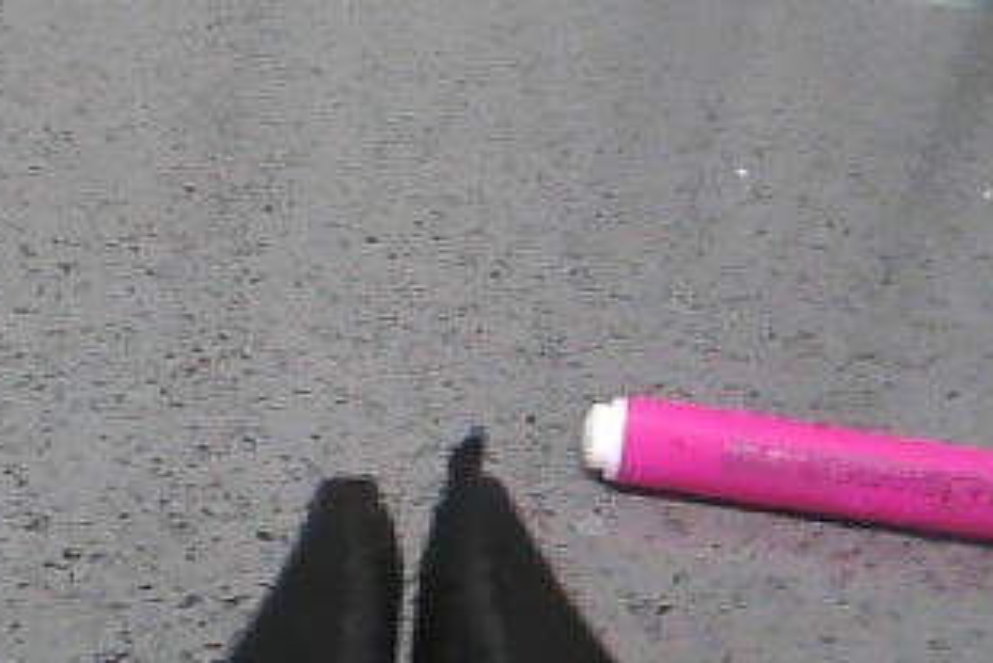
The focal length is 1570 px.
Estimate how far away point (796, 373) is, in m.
0.341
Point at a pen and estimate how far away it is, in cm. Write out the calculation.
Position in the image: (645, 443)
Edges: (944, 531), (957, 446)
Apparent size = √((957 − 944)² + (531 − 446)²) = 86 px
True size ≈ 1.5 cm
Depth = focal length × true size / apparent size = 1570 × 1.5 / 86 = 27.4 cm
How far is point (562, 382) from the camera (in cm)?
32.5
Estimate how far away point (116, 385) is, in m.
0.303
